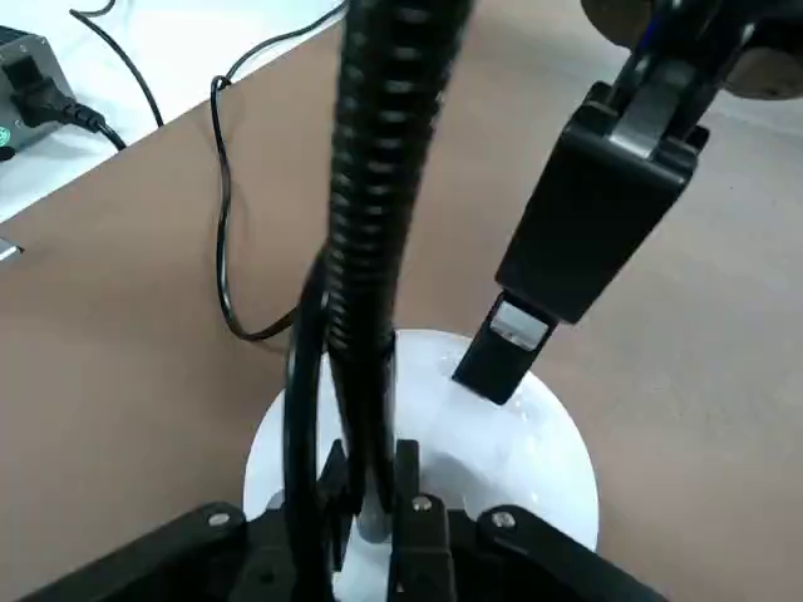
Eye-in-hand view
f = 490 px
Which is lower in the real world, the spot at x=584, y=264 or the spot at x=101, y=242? the spot at x=101, y=242
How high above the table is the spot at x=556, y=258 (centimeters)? 11.6 cm
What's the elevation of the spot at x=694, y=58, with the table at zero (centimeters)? 16.2 cm
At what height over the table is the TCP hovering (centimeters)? 4.8 cm
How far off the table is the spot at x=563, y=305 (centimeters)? 10.0 cm
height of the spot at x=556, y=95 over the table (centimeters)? 0.0 cm
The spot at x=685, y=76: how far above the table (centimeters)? 15.9 cm
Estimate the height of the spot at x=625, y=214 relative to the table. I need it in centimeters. 13.6 cm
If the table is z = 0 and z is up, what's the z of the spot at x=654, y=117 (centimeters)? 15.3 cm
